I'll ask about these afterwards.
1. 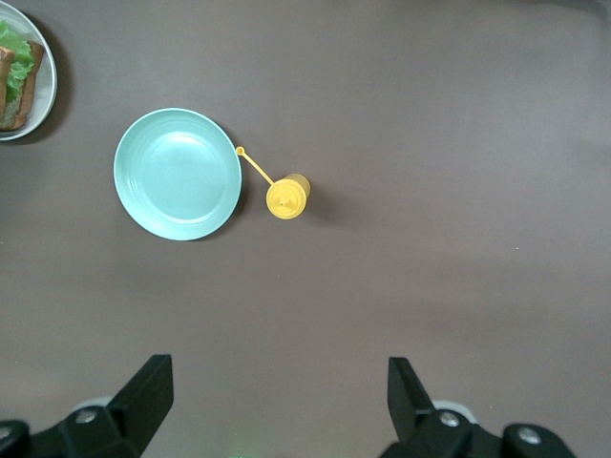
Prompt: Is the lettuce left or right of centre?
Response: Left

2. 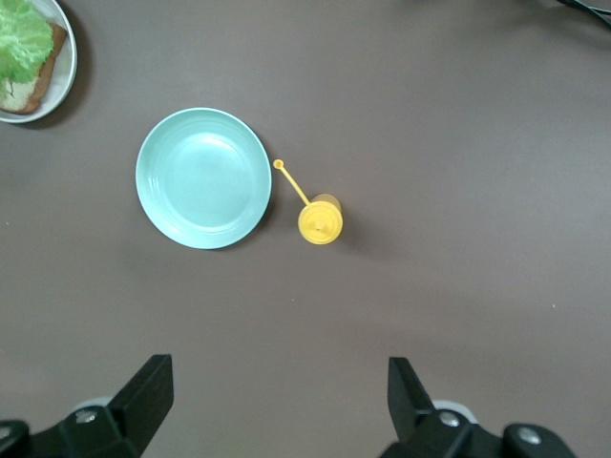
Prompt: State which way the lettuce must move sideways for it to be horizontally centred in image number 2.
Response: Right

